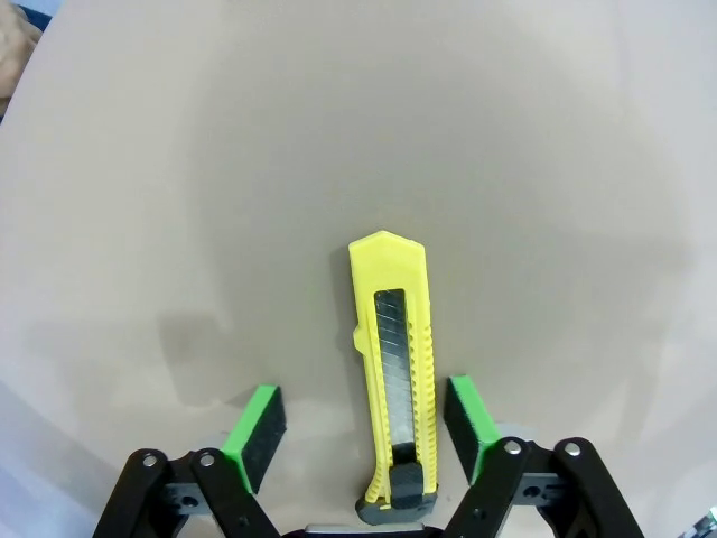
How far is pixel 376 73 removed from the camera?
0.10 metres

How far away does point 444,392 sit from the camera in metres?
0.15

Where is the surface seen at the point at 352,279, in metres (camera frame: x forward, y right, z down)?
(0.131, -0.002, 0.000)

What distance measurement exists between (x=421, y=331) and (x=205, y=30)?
11.6cm

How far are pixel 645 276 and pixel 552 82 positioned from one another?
87mm

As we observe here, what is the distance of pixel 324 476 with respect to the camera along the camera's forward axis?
0.558 ft

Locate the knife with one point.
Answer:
(392,382)

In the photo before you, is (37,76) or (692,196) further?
(692,196)

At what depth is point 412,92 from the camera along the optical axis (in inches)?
4.25

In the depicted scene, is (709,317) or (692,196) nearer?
(692,196)

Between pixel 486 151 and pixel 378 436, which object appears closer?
pixel 486 151

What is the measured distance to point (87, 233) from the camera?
0.393 feet

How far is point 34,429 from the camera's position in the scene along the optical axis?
6.34 inches

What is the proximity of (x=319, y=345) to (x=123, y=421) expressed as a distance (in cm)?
10.4

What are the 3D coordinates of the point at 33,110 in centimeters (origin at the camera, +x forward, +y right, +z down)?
(10.0, -11.5, -5.9)

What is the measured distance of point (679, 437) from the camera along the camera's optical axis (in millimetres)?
182

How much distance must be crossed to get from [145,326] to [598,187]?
0.17 m

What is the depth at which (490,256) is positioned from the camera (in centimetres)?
12.9
